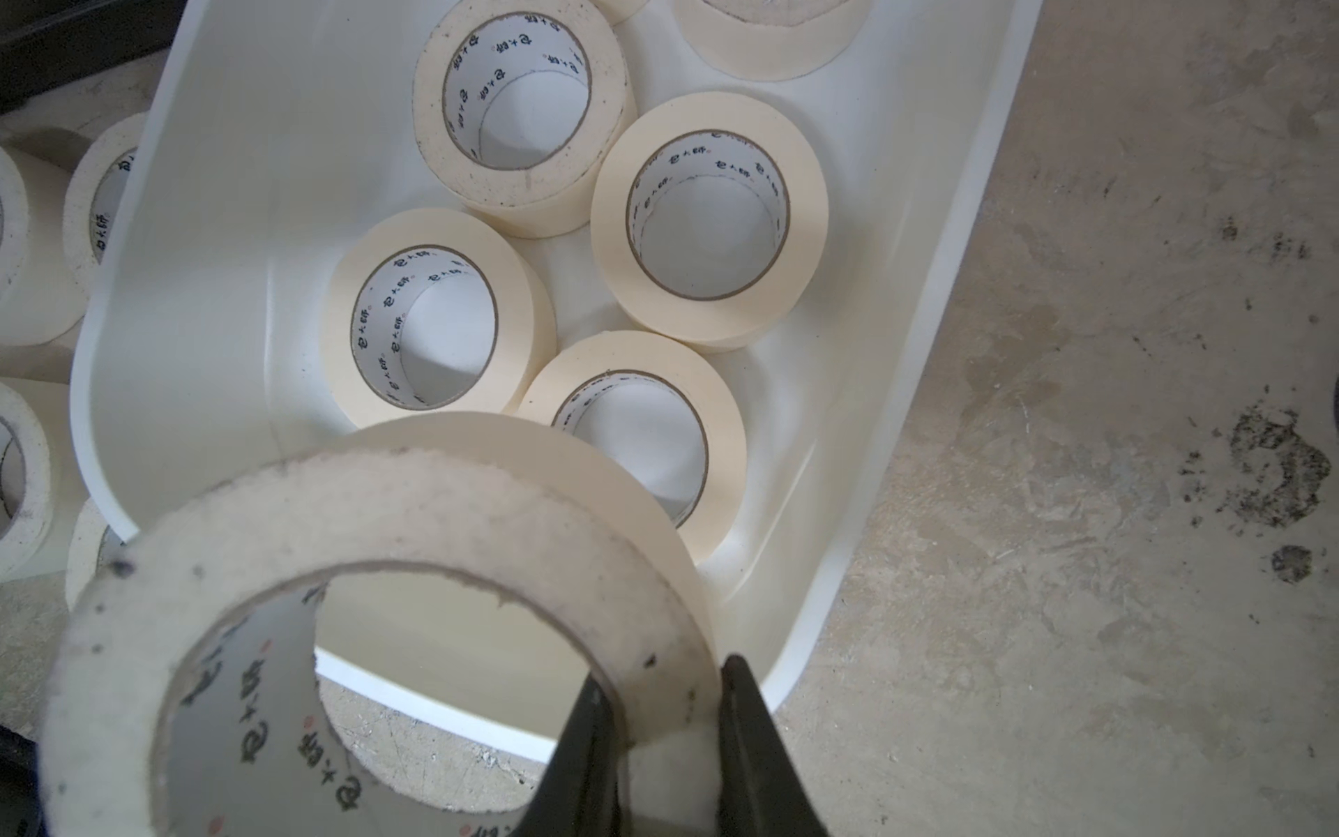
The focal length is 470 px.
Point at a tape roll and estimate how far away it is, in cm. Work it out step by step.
Location: (495, 42)
Opposite edges: (413, 118), (634, 118)
Apparent span = 634 - 413 = 221 px
Physical span: about 11.6 cm
Depth = focal length * physical span / apparent span = 470 * 11.6 / 221 = 24.7 cm
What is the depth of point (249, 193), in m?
0.236
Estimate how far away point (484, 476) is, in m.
0.070
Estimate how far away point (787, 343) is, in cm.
25.7
